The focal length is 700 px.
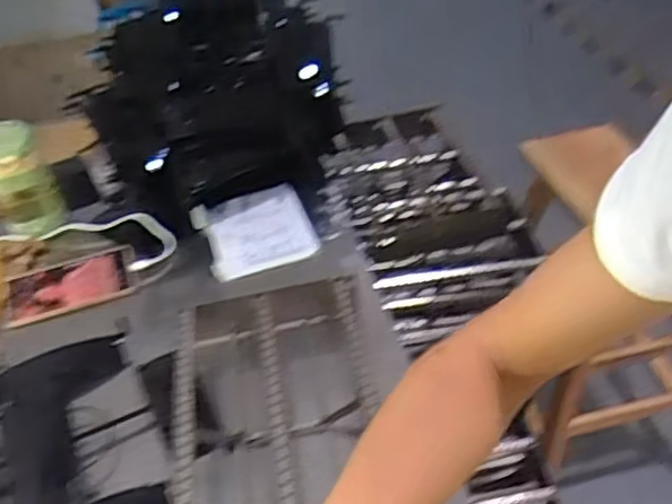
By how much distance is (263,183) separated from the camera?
100.3 cm

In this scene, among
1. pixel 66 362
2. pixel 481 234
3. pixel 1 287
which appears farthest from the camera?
pixel 481 234

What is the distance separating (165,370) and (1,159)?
1.199 feet

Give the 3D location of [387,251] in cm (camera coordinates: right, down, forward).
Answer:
(7.4, -0.1, 100.7)

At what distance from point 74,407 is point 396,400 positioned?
476mm

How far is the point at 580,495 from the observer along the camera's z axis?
1.505 m

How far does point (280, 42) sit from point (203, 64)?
0.485 ft

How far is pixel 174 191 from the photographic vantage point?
968mm

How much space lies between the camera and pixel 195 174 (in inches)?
37.72

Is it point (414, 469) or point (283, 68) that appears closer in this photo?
point (414, 469)

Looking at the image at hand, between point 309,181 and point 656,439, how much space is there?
1.011 meters

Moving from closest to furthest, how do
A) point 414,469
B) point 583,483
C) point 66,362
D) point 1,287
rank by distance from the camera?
point 414,469
point 66,362
point 1,287
point 583,483

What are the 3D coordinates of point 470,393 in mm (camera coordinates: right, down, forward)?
(75, 79, 392)

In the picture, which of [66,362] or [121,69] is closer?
[66,362]

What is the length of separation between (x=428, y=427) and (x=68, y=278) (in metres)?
0.650

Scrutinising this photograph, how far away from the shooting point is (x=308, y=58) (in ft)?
3.569

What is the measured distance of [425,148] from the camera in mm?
1278

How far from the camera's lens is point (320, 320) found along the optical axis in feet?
2.671

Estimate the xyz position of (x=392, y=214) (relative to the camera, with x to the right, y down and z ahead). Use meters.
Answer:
(0.090, -0.061, 1.129)

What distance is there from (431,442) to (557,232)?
112.2 cm

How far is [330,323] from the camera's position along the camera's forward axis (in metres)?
0.823

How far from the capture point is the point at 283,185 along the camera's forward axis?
39.96 inches
